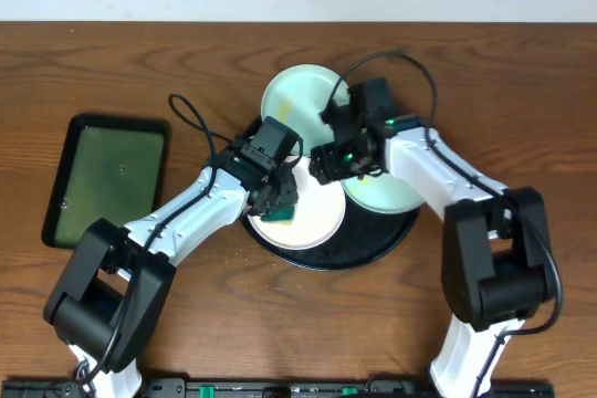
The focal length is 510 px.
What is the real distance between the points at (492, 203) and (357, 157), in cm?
31.1
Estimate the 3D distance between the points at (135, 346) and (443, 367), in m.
0.41
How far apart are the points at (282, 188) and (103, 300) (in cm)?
38.6
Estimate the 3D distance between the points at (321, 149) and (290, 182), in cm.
10.5
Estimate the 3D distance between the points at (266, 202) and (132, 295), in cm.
35.1
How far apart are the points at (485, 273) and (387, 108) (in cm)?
32.0
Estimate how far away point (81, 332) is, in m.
0.47
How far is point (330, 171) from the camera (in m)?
0.84
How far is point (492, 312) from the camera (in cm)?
49.7
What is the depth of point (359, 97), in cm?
75.6
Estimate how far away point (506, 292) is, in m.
0.49
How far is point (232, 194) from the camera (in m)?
0.59
